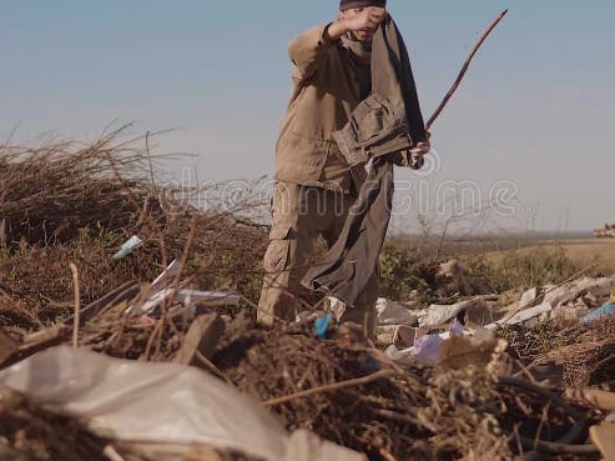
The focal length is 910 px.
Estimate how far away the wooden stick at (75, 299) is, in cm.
278.3
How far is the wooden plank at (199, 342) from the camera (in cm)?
274.0
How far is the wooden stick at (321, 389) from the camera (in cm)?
260.4
